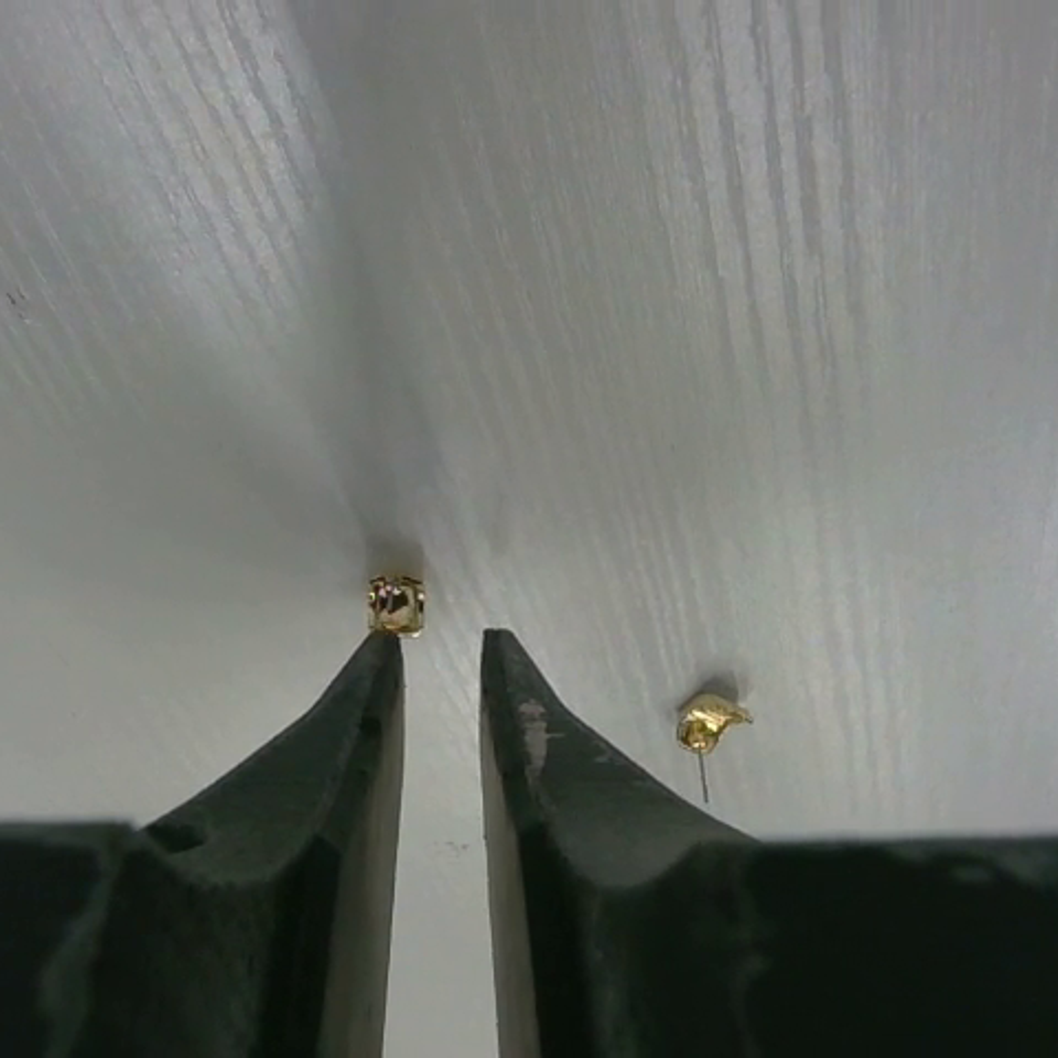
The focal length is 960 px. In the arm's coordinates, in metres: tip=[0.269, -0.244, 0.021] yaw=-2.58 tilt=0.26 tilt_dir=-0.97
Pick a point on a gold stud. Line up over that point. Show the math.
Gold stud: at (393, 600)
Going straight down, the gripper lands at: (440, 597)
Offset right in the image ≈ -0.008 m
Offset up in the image ≈ 0.001 m
Image right, in the arm's axes = (cos(yaw), sin(yaw)) = (cos(-2.58), sin(-2.58)) = (-0.846, -0.533)
Image up, in the arm's axes = (-sin(yaw), cos(yaw)) = (0.533, -0.846)
Move = offset right * image right + offset up * image up = -0.008 * (-0.846, -0.533) + 0.001 * (0.533, -0.846) = (0.007, 0.003) m
Goal = tip + move = (0.269, -0.244) + (0.007, 0.003) = (0.276, -0.241) m
Length of the move = sqrt(0.007^2 + 0.003^2) = 0.008 m
Lined up to begin with (within 0.02 m)? 0.008 < 0.02, so yes
